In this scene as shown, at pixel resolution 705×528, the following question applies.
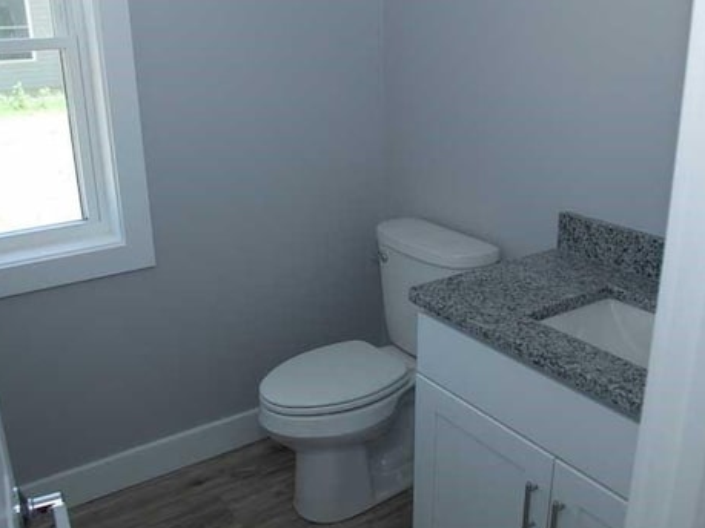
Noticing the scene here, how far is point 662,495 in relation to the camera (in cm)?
71

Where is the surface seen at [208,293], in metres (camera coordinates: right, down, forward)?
(-0.48, 0.10, 2.36)

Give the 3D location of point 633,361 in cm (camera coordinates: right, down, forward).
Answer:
(63, 22, 158)

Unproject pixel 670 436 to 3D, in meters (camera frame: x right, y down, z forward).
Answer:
(0.31, 0.17, 0.69)

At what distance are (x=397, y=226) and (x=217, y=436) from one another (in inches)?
39.2

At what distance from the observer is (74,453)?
2.27 m

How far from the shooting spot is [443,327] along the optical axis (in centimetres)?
163

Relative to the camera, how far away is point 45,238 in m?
2.13

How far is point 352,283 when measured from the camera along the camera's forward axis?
2.64m

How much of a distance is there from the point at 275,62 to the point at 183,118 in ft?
1.17

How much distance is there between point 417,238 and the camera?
2.20 meters

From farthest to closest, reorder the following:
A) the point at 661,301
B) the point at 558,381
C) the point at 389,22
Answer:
the point at 389,22
the point at 558,381
the point at 661,301

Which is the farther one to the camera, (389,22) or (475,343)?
(389,22)

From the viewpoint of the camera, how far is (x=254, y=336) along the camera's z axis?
98.4 inches

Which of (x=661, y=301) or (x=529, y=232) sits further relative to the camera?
(x=529, y=232)

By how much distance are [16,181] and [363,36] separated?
3.98ft

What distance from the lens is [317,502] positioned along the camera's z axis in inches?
86.3

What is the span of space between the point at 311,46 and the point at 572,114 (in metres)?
0.92

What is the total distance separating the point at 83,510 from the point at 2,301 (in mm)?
755

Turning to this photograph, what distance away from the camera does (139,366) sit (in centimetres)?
231

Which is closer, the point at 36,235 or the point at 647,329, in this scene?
the point at 647,329

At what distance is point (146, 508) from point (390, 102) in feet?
5.25

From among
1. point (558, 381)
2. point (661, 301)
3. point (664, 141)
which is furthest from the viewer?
point (664, 141)
